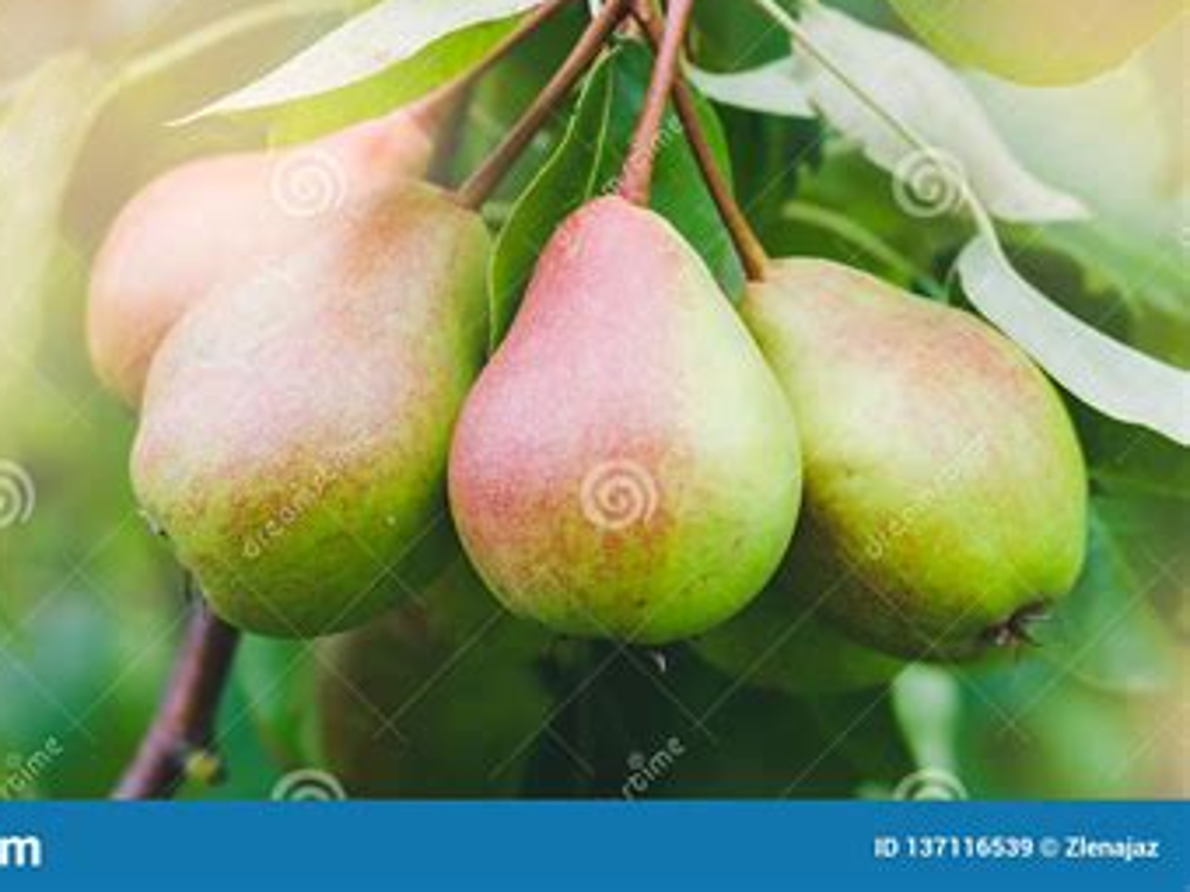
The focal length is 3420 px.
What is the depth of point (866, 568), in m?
0.556
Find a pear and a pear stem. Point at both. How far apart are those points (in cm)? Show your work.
Pear: at (320, 418), depth ≈ 55.4 cm
Pear stem: at (712, 166), depth ≈ 59.1 cm
Gap in the image plane ≈ 7.9 cm
Depth gap = 59.1 - 55.4 = 3.7 cm
Total distance = √(gap in the image plane² + depth gap²) = √(7.9² + 3.7²) = 8.7 cm
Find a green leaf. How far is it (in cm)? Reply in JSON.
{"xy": [400, 43], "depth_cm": 57.3}
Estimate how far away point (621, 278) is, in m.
0.556
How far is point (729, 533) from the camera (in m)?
0.535
